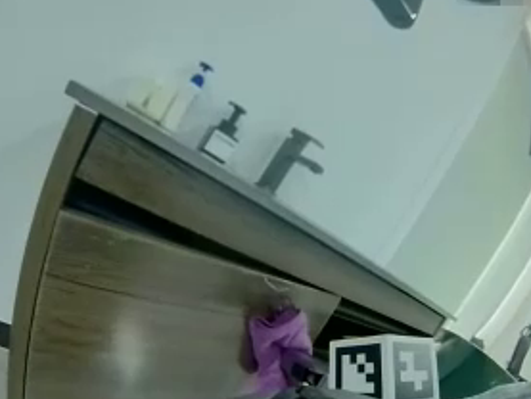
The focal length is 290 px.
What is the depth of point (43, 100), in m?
0.49
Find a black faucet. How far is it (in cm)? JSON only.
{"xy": [286, 156], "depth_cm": 75.2}
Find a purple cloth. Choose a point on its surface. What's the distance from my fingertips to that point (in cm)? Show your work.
Where the fingertips would meet: at (308, 374), depth ≈ 11.0 cm
Purple cloth: at (282, 344), depth ≈ 37.9 cm
Forward = object depth - fingertip depth = 37.9 - 11.0 = 26.9 cm
Right of the fingertips ≈ -1.6 cm
Down from the fingertips ≈ 8.6 cm
Total distance = sqrt(forward^2 + right^2 + down^2) = sqrt(26.9^2 + (-1.6)^2 + 8.6^2) = 28.3 cm
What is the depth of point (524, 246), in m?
2.50
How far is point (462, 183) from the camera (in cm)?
141.3
